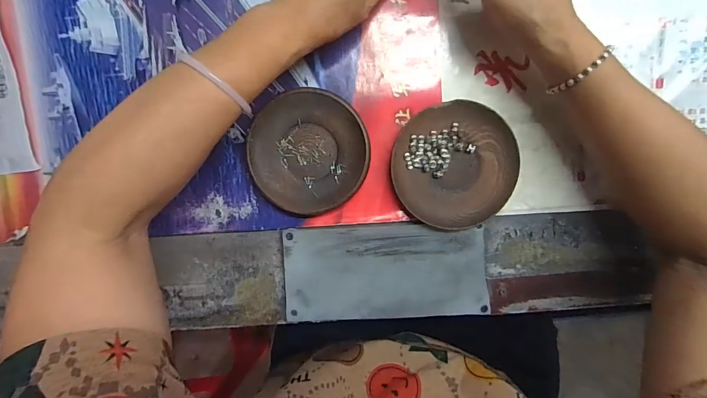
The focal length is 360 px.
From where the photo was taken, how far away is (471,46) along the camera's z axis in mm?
339

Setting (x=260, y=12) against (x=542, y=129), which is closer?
(x=260, y=12)

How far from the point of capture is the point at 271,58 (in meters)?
0.279

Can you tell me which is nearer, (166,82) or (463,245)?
(166,82)

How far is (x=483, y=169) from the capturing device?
0.344 meters

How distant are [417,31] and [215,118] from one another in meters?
0.200

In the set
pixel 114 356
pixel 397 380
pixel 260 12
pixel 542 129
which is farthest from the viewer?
pixel 542 129

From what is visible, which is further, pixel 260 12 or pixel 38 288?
pixel 260 12

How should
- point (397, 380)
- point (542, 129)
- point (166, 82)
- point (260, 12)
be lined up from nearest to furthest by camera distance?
point (166, 82)
point (260, 12)
point (397, 380)
point (542, 129)

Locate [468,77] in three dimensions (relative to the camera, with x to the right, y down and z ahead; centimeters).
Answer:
(10.8, -11.4, 34.2)

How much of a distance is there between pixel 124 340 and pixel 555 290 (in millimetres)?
367

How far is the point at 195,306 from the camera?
379mm

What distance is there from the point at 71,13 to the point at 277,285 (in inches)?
12.84

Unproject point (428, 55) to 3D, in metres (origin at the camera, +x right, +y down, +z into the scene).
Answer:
(0.069, -0.133, 0.337)

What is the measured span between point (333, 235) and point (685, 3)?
385 millimetres

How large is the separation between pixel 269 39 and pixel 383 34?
0.113 metres

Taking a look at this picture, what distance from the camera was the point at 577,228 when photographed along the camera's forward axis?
354mm

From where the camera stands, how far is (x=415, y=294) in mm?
360

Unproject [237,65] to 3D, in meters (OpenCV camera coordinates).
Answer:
(-0.086, -0.099, 0.269)

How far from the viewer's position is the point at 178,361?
1081 millimetres

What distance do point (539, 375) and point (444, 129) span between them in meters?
0.409

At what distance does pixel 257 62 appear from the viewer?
275mm

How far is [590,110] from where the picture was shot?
11.59 inches
